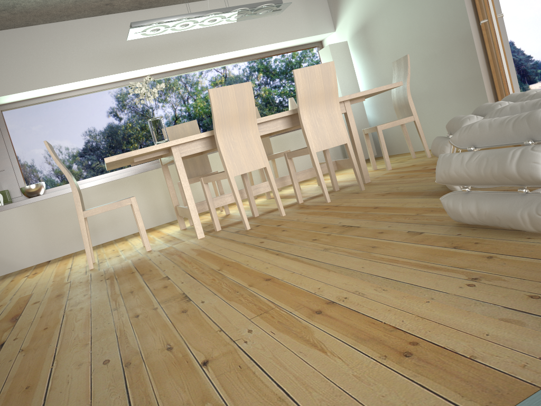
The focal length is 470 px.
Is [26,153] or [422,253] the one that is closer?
[422,253]

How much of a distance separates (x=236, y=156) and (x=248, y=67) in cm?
329

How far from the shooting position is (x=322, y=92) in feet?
11.6

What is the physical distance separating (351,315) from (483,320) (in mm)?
362

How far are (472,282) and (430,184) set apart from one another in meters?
1.84

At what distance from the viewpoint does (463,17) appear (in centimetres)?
444

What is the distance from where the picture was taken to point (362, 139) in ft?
19.6

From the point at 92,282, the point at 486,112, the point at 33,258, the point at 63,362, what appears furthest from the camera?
the point at 33,258

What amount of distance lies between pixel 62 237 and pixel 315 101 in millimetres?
3224

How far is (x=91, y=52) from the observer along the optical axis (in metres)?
5.21

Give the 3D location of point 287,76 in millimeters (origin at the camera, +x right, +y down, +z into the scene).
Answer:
(233, -1567, 6553)

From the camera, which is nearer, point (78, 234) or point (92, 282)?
point (92, 282)

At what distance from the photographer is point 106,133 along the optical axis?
5655mm

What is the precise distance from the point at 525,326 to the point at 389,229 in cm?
118

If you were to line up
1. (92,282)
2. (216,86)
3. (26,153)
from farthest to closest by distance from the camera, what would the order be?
(216,86), (26,153), (92,282)

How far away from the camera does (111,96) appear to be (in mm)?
5682

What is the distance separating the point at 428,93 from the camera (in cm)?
512

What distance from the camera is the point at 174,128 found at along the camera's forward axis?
494 centimetres

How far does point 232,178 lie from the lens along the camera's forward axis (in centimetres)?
332

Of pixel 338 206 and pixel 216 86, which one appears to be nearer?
pixel 338 206

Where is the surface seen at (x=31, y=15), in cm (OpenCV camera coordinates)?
(-241, -175, 472)

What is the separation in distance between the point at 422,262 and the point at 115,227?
431 cm

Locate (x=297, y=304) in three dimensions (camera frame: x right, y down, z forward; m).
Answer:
(0.09, 0.38, 1.54)
